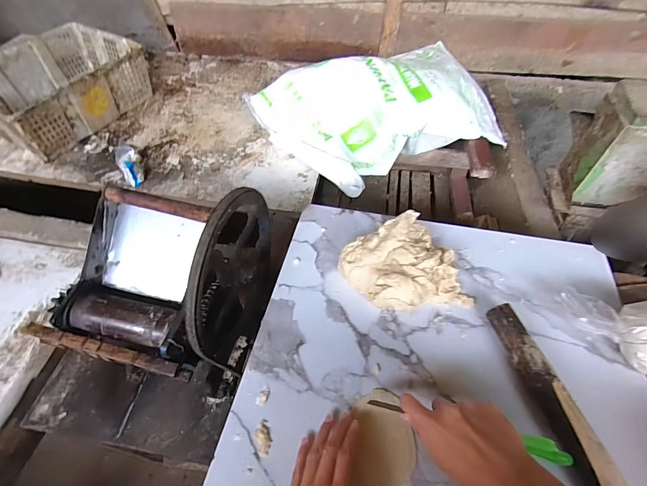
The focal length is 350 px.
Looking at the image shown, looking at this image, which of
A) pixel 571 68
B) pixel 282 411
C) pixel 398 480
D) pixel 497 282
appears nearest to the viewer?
pixel 398 480

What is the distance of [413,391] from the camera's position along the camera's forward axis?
432 mm

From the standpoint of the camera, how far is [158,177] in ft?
3.240

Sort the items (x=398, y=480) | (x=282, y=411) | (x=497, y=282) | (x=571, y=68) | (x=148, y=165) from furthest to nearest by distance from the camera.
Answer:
(x=571, y=68) > (x=148, y=165) > (x=497, y=282) > (x=282, y=411) > (x=398, y=480)

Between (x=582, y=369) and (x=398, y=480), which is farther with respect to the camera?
(x=582, y=369)

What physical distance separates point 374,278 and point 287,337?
5.69 inches

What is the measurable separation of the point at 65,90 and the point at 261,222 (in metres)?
0.800

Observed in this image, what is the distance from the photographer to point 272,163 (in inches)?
40.40

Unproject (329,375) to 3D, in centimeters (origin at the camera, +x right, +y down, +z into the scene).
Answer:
(0.8, 16.9, 44.9)

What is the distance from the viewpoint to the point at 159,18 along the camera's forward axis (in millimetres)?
1376

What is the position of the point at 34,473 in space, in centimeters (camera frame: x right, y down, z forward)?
(-82.6, 65.9, 100.2)

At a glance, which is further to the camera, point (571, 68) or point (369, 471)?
point (571, 68)

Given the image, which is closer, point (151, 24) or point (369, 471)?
point (369, 471)

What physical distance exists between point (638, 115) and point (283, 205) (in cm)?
77.6

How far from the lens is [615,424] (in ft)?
1.368

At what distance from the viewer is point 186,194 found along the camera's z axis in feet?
3.127

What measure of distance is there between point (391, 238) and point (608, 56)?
1.462m

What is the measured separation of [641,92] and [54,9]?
1.983m

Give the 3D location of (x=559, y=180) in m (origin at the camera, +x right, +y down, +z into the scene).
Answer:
(0.604, -0.159, 0.897)

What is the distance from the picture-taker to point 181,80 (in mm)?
1306

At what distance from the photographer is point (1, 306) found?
77.0 cm

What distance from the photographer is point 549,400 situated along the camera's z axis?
397mm

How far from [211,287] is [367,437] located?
28.9cm
